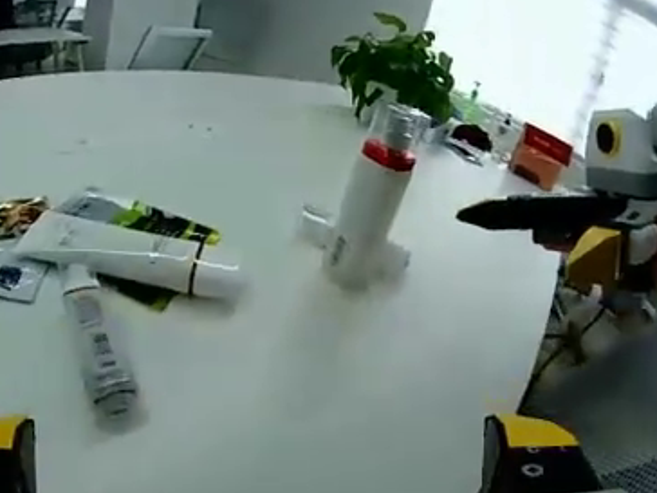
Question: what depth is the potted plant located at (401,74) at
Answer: About 0.923 metres.

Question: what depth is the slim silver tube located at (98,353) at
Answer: About 0.175 metres.

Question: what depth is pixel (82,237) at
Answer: About 0.257 metres.

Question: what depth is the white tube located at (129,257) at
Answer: About 0.256 metres.

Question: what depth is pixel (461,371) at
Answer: About 0.309 metres.

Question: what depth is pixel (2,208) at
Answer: About 0.272 metres.

